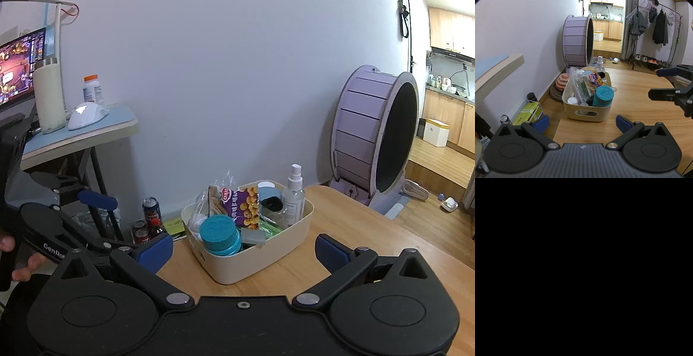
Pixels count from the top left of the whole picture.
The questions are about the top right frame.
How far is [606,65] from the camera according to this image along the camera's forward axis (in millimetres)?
1797

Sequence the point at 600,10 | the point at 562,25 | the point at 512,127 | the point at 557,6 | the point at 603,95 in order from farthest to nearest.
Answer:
1. the point at 600,10
2. the point at 562,25
3. the point at 557,6
4. the point at 603,95
5. the point at 512,127

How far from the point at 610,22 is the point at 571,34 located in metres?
2.650

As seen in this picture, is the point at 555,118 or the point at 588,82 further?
the point at 555,118

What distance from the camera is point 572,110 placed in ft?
0.872

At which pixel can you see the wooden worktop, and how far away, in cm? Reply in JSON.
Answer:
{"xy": [635, 98], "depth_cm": 36.8}

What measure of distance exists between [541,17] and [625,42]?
1.619 m

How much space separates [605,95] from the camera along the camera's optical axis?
22.8cm

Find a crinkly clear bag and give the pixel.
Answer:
[580,84]

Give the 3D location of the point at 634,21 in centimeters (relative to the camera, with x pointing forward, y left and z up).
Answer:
(126.9, -87.8, 119.6)

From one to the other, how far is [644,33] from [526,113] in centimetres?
233.3

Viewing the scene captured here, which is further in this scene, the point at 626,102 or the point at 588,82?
the point at 626,102

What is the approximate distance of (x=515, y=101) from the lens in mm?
662

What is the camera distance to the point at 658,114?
0.297m

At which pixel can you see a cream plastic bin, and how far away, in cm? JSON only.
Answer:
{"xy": [586, 114], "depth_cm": 27.9}

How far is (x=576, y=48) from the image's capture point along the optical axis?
1059 millimetres

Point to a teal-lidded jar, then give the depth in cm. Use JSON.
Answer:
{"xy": [604, 95], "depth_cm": 22.8}

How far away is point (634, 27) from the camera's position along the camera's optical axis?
1.309m

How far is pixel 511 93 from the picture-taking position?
60.7 centimetres

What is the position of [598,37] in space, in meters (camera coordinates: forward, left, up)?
(2.860, -0.487, 1.713)

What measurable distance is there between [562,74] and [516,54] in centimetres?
102.1
